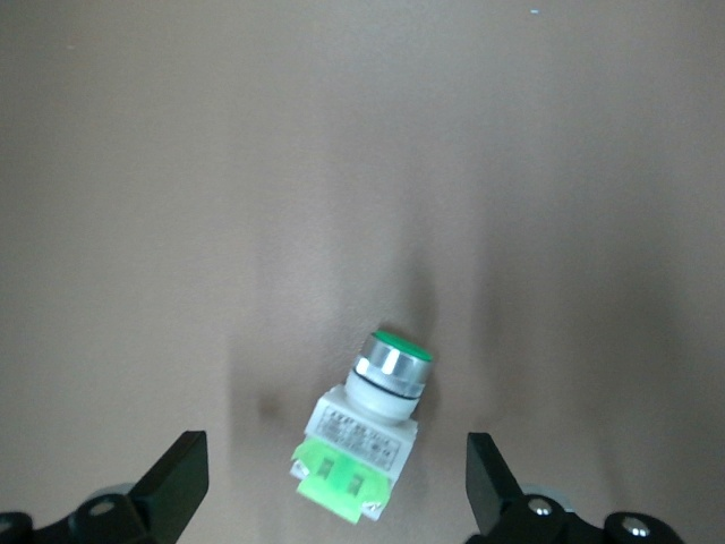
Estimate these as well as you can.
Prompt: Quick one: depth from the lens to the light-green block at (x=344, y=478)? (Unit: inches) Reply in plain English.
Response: The camera is separated from the light-green block at (x=344, y=478) by 6.0 inches.

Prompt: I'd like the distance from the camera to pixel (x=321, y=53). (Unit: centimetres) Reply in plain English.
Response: The depth of pixel (x=321, y=53) is 19.5 centimetres.

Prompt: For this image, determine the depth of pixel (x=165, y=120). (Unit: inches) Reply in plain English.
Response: Pixel (x=165, y=120) is at a depth of 8.1 inches.

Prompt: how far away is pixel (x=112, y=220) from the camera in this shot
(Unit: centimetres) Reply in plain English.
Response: Pixel (x=112, y=220) sits 20.8 centimetres from the camera.

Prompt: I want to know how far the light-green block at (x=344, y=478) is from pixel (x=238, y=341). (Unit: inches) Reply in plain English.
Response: The distance of the light-green block at (x=344, y=478) from pixel (x=238, y=341) is about 3.0 inches.

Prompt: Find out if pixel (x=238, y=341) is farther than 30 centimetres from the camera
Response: nope

